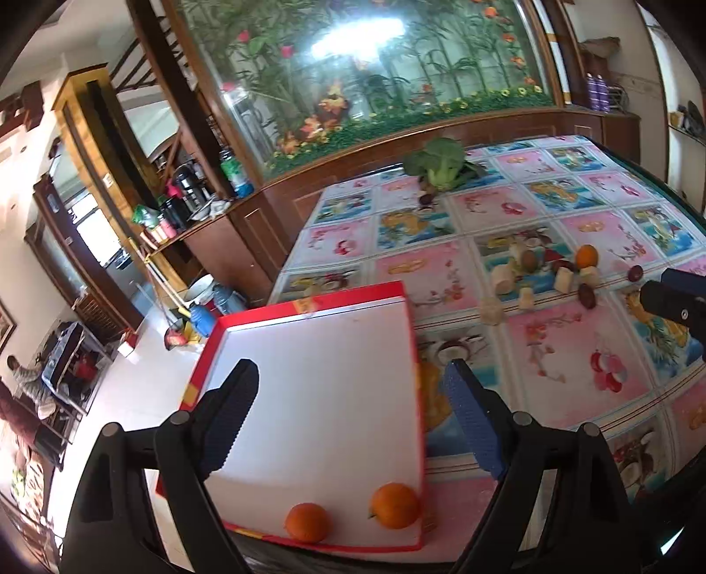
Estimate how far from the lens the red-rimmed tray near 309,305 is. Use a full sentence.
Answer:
Relative to the camera, the red-rimmed tray near 309,305 sits at a depth of 30.8 cm.
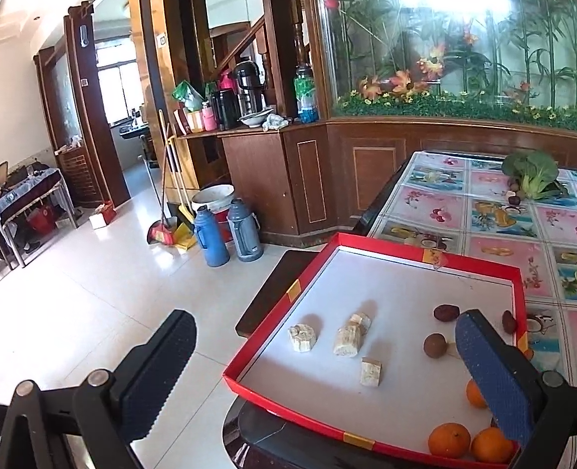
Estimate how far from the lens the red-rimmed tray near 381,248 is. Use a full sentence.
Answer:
Relative to the camera, the red-rimmed tray near 381,248 sits at a depth of 39.2 cm.
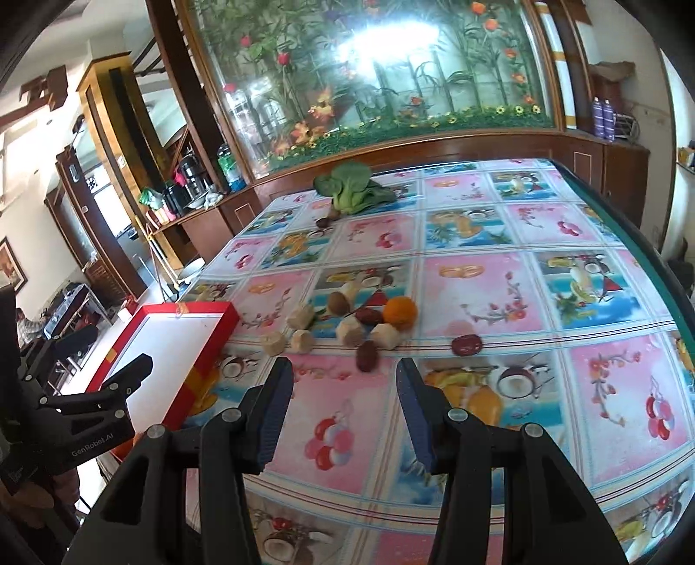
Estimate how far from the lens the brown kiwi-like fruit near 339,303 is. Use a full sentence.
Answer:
Relative to the camera, the brown kiwi-like fruit near 339,303 sits at a depth of 28.2 cm.
